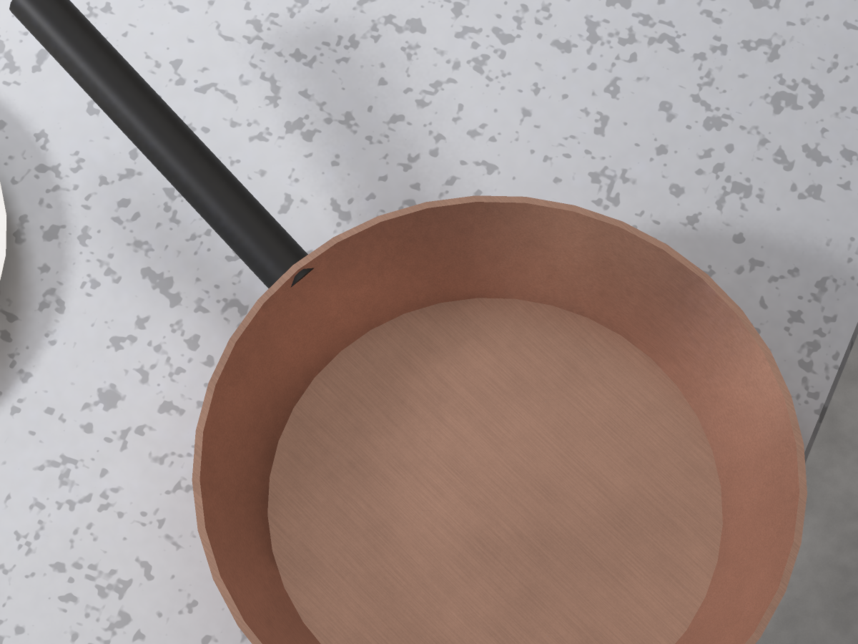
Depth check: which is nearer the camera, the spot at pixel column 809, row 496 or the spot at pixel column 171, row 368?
the spot at pixel column 171, row 368

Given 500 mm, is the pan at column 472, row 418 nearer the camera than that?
no

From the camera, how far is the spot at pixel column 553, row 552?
828 mm

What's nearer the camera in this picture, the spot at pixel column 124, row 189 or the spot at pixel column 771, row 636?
the spot at pixel column 124, row 189

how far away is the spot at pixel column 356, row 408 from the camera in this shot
855 mm

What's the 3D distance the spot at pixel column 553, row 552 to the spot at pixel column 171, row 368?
180 mm

